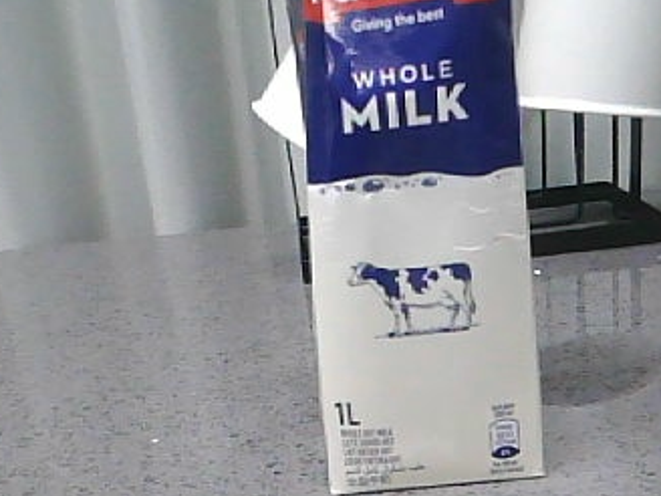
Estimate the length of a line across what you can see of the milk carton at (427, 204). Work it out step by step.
Actual size ≈ 6.5 cm
Edge pixels: (309, 213), (524, 197)
Size in pixels = sqrt((524 - 309)^2 + (213 - 197)^2) = 216 px
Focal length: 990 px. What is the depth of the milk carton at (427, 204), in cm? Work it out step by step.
Distance = focal length * actual size / size in pixels = 990 * 6.5 / 216 = 29.8 cm
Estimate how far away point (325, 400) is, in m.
0.326
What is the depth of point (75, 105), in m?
0.755
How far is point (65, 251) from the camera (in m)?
0.759
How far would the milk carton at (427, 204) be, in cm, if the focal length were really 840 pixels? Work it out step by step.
Distance = focal length * actual size / size in pixels = 840 * 6.5 / 216 = 25.3 cm
